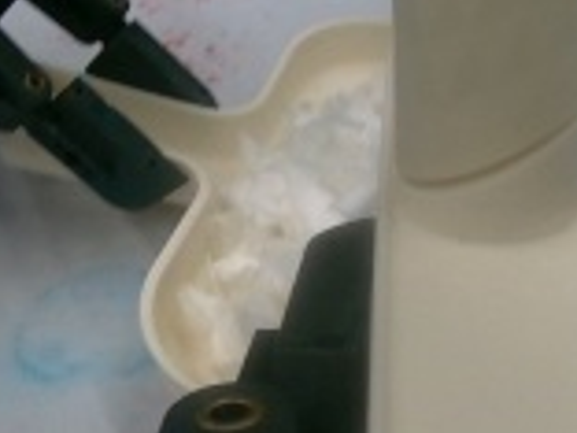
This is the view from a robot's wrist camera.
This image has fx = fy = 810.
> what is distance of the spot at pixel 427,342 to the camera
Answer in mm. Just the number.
81
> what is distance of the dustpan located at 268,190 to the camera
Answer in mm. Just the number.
242
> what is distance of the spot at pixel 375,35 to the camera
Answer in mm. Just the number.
301
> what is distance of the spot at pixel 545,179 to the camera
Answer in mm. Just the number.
90
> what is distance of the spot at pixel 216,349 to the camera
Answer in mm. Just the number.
200
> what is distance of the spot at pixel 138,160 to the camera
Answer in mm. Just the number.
233
